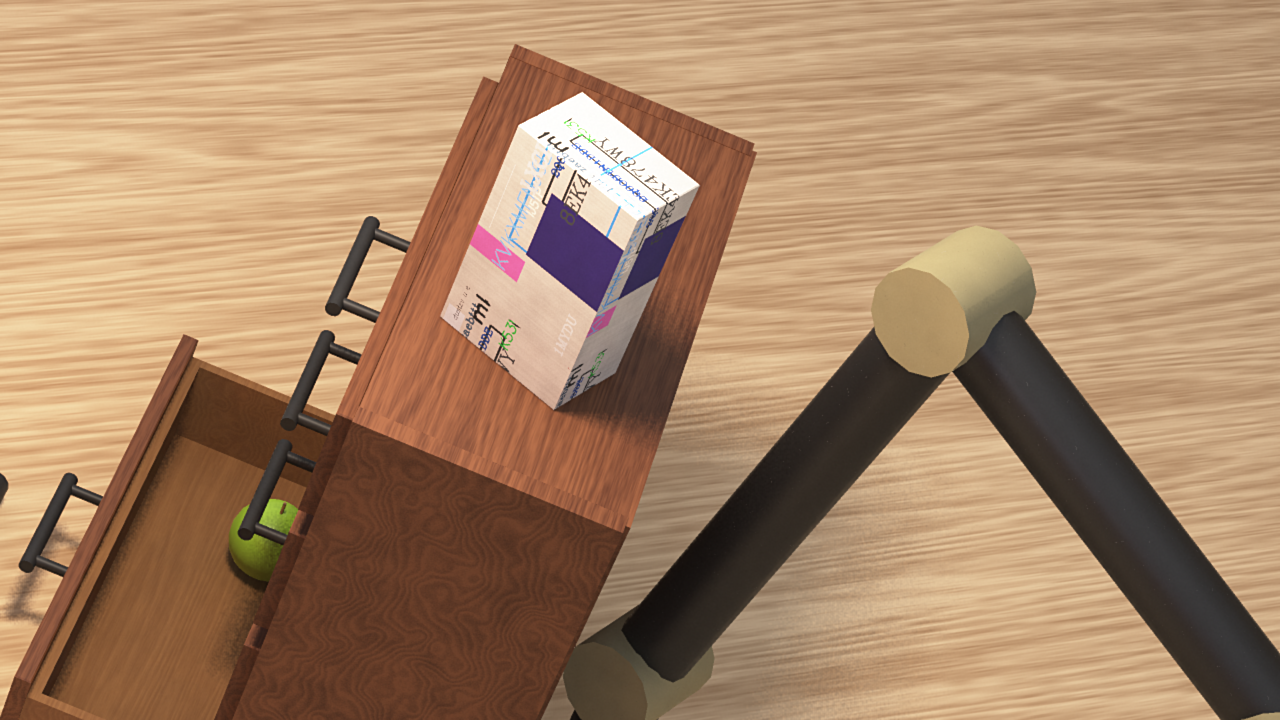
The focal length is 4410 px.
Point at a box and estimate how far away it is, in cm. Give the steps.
Location: (568, 249)
Edge pixels: (510, 373), (622, 124)
Apparent size = √((622 − 510)² + (373 − 124)²) = 273 px
Actual size ≈ 17.7 cm
Depth = focal length × actual size / apparent size = 4410 × 17.7 / 273 = 285.9 cm
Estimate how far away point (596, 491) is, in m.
2.734
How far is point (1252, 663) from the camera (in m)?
2.784
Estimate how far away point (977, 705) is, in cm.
338.3
